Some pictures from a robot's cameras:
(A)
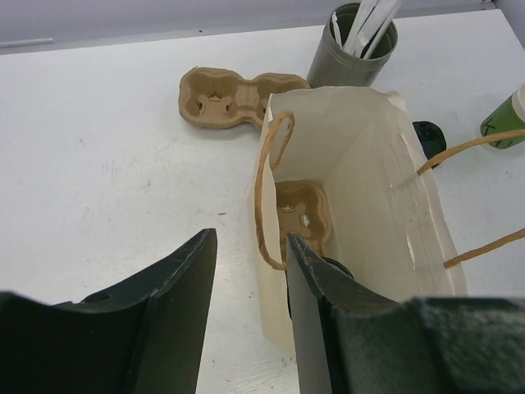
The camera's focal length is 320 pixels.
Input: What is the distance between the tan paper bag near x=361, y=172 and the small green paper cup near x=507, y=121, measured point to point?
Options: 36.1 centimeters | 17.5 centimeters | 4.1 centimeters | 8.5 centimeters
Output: 36.1 centimeters
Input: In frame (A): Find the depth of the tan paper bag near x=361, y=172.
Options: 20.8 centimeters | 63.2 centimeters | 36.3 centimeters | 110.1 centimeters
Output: 36.3 centimeters
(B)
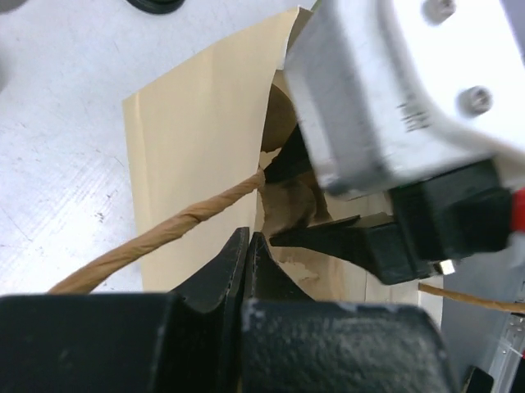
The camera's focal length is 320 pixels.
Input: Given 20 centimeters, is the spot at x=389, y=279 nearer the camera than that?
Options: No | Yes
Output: Yes
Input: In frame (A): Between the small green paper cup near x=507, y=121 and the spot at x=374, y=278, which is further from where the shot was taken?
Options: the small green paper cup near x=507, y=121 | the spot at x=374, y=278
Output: the small green paper cup near x=507, y=121
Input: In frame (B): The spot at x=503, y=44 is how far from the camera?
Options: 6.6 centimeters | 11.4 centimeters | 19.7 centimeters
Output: 6.6 centimeters
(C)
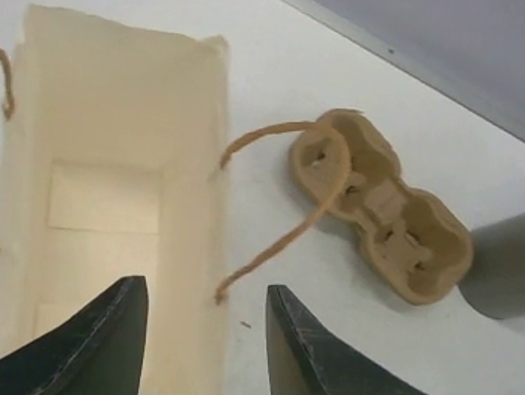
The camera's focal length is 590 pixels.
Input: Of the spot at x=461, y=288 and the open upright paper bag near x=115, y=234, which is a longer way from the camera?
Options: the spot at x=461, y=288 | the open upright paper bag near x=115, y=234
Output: the spot at x=461, y=288
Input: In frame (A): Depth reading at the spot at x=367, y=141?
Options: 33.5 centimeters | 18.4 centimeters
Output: 33.5 centimeters
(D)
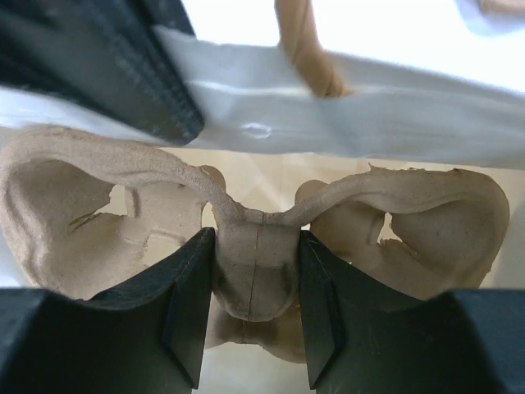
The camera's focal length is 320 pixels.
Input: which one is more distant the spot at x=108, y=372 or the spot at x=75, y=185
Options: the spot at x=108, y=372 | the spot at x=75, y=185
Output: the spot at x=75, y=185
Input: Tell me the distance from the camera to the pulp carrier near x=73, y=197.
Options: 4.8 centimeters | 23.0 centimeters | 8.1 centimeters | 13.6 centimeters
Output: 13.6 centimeters
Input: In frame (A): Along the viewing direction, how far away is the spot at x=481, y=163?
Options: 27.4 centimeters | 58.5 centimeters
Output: 58.5 centimeters
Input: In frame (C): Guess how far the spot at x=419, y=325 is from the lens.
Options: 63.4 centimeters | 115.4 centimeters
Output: 63.4 centimeters
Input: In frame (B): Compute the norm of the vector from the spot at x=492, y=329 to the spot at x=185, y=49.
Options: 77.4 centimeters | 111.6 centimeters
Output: 77.4 centimeters
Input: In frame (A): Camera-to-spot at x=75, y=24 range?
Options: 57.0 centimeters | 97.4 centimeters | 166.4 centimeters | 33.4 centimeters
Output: 57.0 centimeters
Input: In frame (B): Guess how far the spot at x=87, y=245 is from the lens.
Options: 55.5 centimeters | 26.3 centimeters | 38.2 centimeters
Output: 38.2 centimeters
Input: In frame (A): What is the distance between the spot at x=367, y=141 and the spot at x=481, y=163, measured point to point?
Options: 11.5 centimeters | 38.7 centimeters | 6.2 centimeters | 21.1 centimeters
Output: 38.7 centimeters
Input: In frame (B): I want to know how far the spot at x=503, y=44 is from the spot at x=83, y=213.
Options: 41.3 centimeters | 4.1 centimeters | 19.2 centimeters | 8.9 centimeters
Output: 41.3 centimeters
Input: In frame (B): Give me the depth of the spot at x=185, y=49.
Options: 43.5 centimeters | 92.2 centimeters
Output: 43.5 centimeters
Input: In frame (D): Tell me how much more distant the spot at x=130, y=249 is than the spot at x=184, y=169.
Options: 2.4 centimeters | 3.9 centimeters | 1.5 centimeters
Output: 3.9 centimeters
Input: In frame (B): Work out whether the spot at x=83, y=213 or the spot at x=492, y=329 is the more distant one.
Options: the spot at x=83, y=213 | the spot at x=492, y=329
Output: the spot at x=492, y=329
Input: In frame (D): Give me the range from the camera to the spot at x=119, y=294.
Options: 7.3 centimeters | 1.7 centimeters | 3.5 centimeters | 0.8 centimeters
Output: 7.3 centimeters
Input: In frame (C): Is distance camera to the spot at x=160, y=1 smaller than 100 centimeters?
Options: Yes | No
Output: Yes
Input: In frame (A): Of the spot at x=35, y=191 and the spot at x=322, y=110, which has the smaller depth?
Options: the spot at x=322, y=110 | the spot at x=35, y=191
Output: the spot at x=322, y=110
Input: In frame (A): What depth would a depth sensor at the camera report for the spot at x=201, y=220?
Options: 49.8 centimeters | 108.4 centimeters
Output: 49.8 centimeters
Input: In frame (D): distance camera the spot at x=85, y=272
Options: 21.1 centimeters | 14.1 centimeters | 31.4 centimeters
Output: 14.1 centimeters
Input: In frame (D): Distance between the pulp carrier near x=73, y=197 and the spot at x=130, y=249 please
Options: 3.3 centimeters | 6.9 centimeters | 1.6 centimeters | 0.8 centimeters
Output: 3.3 centimeters
